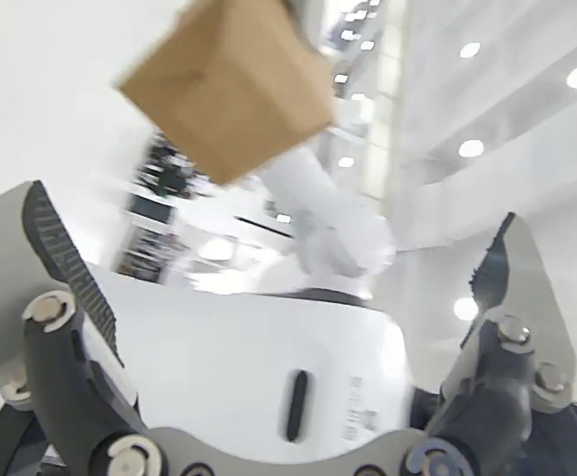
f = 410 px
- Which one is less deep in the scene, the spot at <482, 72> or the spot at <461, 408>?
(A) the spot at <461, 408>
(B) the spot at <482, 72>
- (A) the spot at <461, 408>
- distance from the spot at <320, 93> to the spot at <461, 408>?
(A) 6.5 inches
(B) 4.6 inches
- (A) 6.5 inches
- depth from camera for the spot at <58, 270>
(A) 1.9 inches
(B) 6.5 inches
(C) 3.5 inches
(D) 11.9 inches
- (C) 3.5 inches
